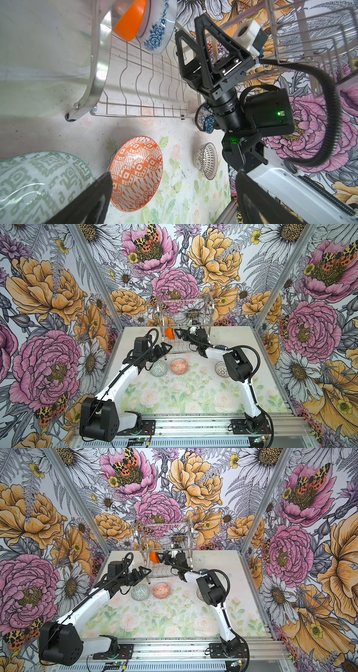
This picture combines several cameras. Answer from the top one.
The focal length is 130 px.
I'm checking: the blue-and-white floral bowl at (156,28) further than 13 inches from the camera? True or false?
false

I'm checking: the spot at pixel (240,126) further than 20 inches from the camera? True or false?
false

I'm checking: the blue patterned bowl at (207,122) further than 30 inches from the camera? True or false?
false

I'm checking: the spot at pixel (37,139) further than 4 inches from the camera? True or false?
true

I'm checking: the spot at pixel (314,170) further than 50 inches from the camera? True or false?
false

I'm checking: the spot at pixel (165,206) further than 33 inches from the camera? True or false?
false

